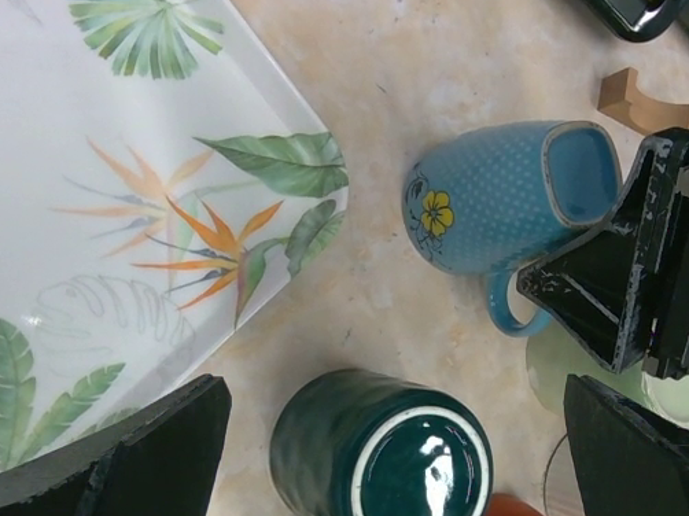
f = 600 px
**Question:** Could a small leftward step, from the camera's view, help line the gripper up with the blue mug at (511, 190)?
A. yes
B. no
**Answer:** B

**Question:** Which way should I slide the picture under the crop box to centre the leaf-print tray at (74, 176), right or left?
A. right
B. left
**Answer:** A

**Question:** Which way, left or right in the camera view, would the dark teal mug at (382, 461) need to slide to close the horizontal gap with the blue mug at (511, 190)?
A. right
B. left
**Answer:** A

